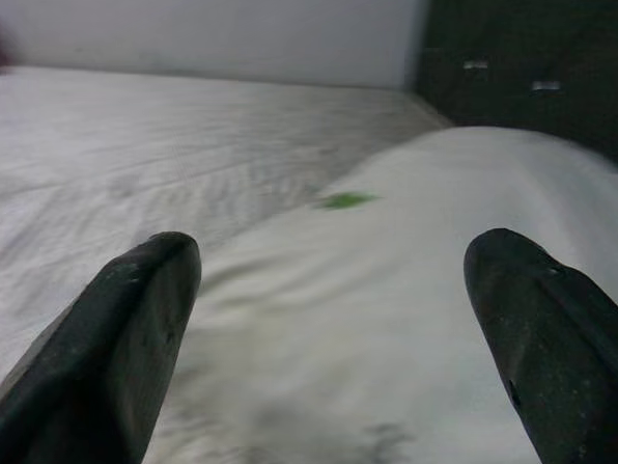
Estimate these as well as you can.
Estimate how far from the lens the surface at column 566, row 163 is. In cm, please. ~39.7 centimeters
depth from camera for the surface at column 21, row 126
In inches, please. ~32.9 inches
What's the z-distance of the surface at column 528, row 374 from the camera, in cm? ~7.8 centimeters
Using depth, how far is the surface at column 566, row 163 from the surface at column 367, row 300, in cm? ~27.5 centimeters
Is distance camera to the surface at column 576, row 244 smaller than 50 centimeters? yes
